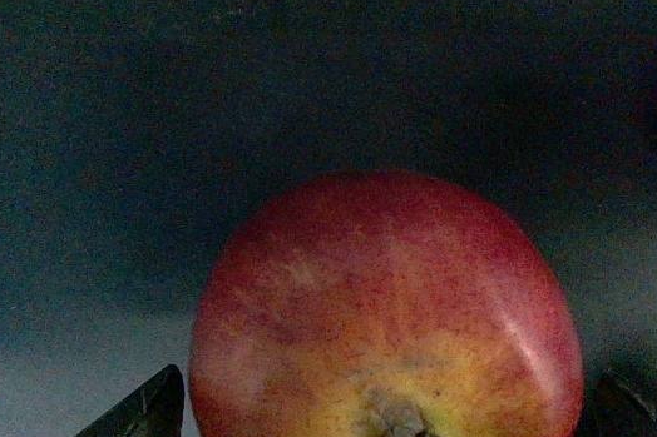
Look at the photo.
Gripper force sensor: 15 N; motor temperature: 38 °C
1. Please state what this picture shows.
The picture shows a round red and yellow fruit, which appears to be an apple, in front of a dark, dimly lit background.
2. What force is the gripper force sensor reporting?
The gripper force sensor is reporting 15 N.
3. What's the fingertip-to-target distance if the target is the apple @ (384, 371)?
3.2 cm
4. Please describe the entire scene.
A rounded fruit with red skin that fades to yellow near the bottom of the frame dominates a dimly lit view. Dark, pointed shapes, which are probably the gripper's fingers, are visible at the lower left and lower right. The background is mostly dark and grainy, with paler grey areas on either side of the fruit.
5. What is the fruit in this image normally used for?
It is normally eaten as food.
